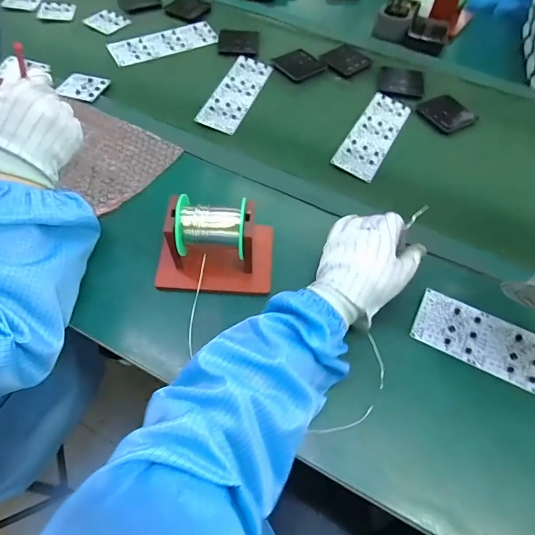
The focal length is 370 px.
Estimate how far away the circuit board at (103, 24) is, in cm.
76.8
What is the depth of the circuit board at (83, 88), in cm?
63.6
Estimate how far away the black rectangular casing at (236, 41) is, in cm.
74.6
